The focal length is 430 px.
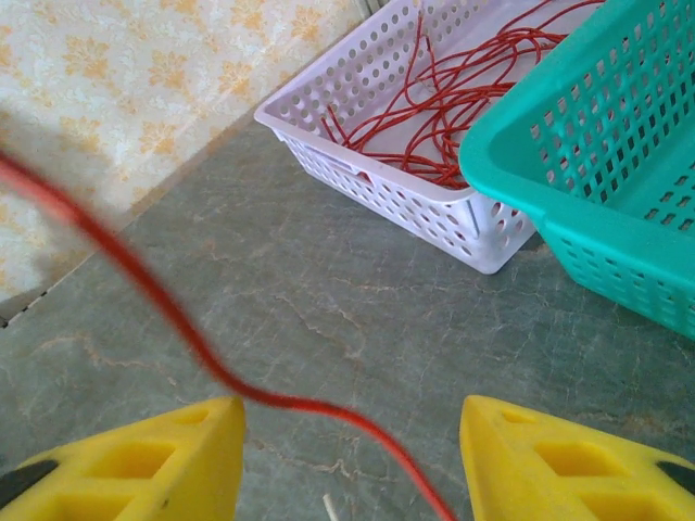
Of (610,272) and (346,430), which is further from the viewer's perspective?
(346,430)

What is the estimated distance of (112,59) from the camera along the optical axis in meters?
0.531

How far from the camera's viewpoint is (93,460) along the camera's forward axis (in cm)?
6.5

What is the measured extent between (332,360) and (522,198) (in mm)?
169

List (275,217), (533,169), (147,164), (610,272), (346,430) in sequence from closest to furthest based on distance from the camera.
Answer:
(610,272), (533,169), (346,430), (275,217), (147,164)

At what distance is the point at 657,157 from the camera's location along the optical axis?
0.849 feet

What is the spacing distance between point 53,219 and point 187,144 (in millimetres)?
205

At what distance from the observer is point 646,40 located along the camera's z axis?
225 mm

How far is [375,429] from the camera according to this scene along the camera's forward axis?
238 mm

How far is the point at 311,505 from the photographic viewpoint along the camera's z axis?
0.746 ft

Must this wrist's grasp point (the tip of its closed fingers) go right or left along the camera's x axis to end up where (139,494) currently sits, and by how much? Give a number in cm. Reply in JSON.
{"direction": "left", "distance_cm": 2.9}

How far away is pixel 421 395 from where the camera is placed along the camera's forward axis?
0.240 meters

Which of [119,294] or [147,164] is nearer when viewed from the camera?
[119,294]

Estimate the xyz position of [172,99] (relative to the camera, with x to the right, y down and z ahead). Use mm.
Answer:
(-251, -220, 589)

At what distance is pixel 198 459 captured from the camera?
67 mm

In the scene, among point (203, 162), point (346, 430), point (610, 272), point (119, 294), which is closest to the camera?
point (610, 272)

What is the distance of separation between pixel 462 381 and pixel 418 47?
1.123 ft

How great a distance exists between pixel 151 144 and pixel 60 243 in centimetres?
18.6

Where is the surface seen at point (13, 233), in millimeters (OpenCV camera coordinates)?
(-443, -30, 550)

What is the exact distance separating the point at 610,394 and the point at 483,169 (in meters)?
0.125

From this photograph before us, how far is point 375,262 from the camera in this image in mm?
319

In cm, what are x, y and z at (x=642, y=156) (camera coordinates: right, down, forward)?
(17.5, -6.0, 25.3)

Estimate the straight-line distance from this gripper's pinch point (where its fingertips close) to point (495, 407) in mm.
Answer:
30

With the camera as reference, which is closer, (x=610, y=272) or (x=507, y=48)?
(x=610, y=272)

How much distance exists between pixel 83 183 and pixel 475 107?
1.685 ft

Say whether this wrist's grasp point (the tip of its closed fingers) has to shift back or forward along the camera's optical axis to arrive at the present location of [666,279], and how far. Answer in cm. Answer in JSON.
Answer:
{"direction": "forward", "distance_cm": 3.0}

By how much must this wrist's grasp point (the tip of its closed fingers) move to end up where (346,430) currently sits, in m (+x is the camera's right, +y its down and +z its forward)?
(-0.003, 0.065, 0.152)
